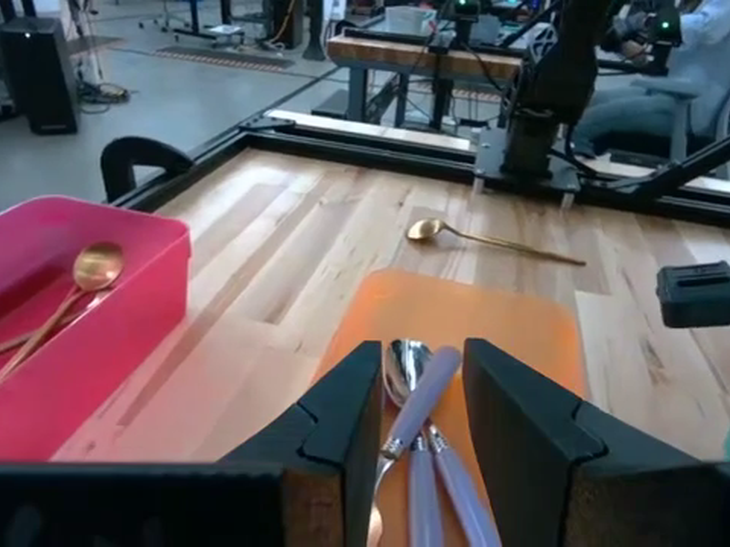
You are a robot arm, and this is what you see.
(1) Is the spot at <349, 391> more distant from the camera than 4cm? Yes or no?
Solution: Yes.
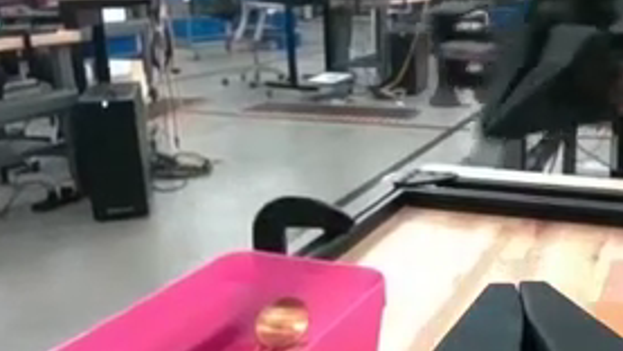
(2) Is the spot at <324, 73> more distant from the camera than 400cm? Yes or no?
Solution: Yes.
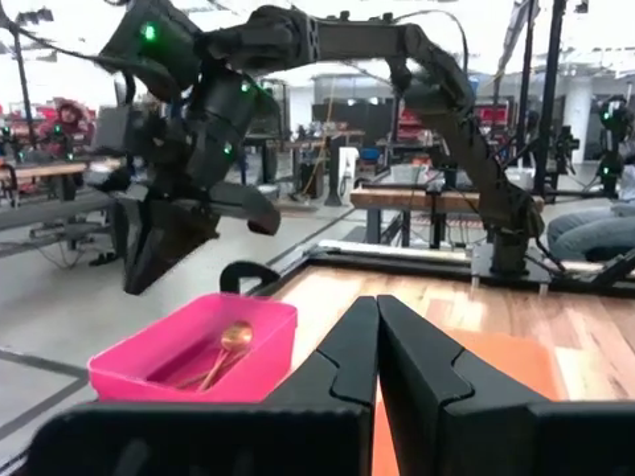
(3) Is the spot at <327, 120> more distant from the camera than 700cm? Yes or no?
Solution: No.
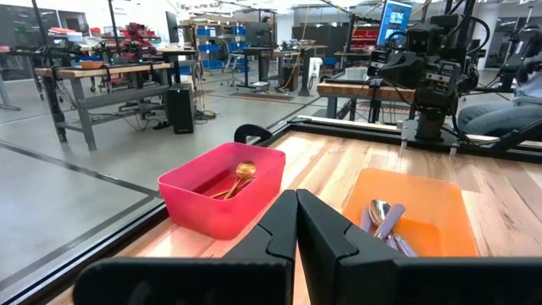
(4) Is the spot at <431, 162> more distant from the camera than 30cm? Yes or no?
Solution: Yes.
